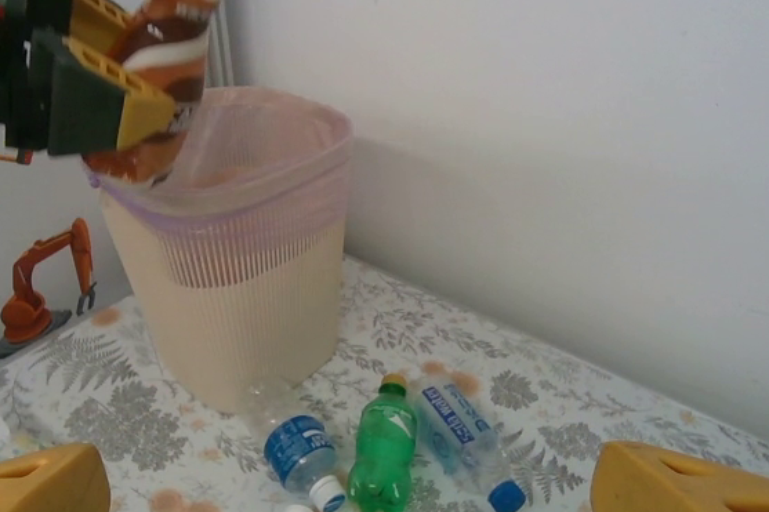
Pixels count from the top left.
The bin near (249, 315) is placed, relative to the green bottle near (387, 453), to the left in this shot.
For the stubby bottle near (297, 450) to end up where the green bottle near (387, 453) is, the camera-frame move is 87 millimetres to the right, 5 millimetres down and 6 millimetres forward.
Toward the bin near (249, 315), the green bottle near (387, 453) must move in the image in this vertical direction: up.
